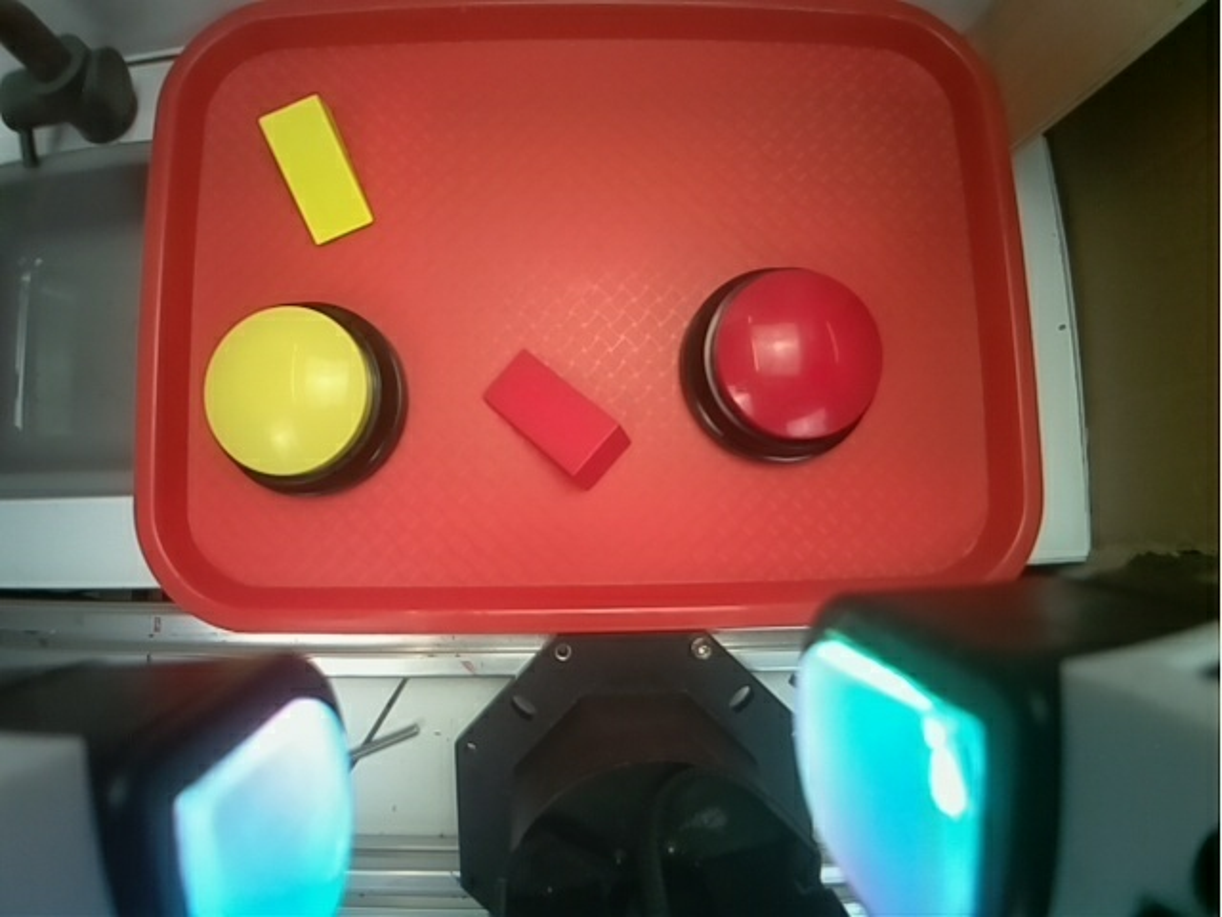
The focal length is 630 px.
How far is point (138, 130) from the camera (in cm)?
29.5
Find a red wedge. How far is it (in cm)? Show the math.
Position in the image: (556, 419)
Edges: (503, 369), (610, 466)
Size in the image = √((610 - 503)² + (466 - 369)²) = 144 px
Actual size ≈ 6.5 cm
Depth = focal length · actual size / size in the image = 630 · 6.5 / 144 = 28.4 cm
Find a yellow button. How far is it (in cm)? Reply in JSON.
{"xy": [293, 390], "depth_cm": 24.8}
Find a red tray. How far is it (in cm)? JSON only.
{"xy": [575, 572], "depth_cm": 28.3}
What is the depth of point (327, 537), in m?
0.28
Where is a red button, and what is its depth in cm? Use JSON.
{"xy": [787, 360], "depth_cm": 25.5}
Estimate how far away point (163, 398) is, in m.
0.27
